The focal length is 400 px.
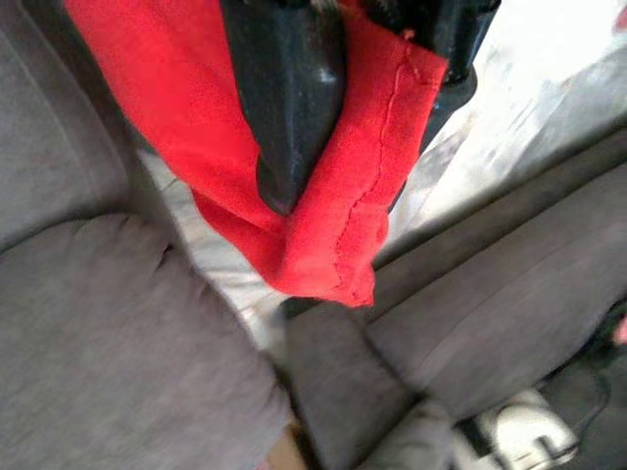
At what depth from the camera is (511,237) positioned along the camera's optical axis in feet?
3.018

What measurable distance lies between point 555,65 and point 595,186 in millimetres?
340

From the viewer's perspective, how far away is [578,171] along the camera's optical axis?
42.86 inches

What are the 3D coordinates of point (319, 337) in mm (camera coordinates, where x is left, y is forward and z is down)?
(-16, 951, 254)

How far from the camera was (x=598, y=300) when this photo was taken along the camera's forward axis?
36.55 inches

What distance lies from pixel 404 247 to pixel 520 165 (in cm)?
48.4

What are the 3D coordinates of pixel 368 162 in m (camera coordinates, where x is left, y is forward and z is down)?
(-0.009, 0.063, -0.011)

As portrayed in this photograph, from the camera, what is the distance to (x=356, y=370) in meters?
0.888

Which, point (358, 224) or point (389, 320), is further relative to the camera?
point (389, 320)

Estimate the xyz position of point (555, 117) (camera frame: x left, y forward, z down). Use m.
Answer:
(-0.700, 1.140, -0.329)

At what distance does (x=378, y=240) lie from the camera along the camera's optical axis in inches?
3.42

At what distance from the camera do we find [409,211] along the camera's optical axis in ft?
3.383

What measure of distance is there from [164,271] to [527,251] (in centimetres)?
83.5

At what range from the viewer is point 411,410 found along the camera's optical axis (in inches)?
32.96

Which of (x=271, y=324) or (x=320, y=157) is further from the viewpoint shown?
(x=271, y=324)

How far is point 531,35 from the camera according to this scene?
0.946m

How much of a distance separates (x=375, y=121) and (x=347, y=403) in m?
0.901

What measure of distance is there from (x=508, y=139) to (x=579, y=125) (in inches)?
11.18

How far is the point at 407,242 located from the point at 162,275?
2.528ft

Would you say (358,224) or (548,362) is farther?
(548,362)

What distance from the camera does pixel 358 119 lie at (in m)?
0.062
